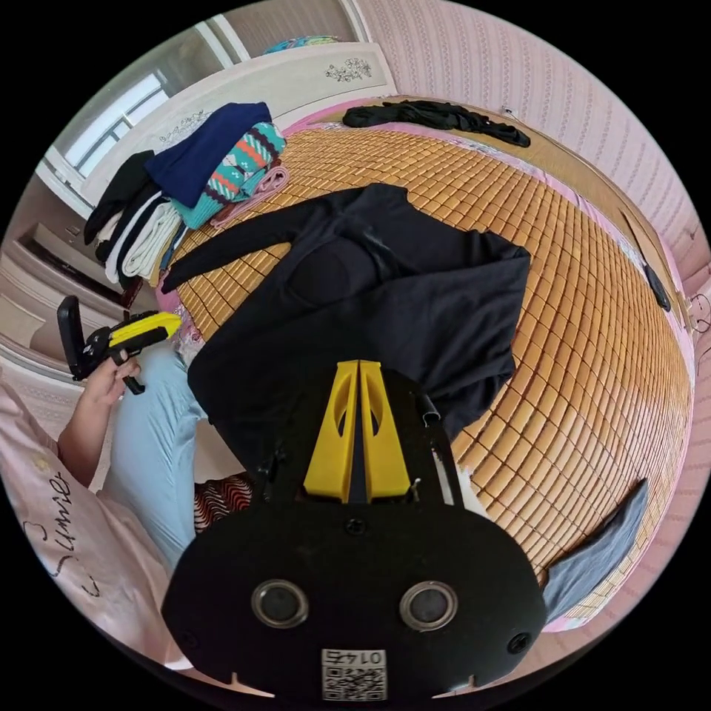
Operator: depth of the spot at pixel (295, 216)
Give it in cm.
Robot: 33.0 cm
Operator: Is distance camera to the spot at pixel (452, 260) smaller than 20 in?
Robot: yes
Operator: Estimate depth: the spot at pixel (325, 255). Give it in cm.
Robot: 28.3 cm
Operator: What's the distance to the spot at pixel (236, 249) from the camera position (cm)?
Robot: 34.5 cm
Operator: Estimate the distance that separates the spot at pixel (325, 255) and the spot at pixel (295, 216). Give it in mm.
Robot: 146 mm
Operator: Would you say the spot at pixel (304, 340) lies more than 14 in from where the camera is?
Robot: no
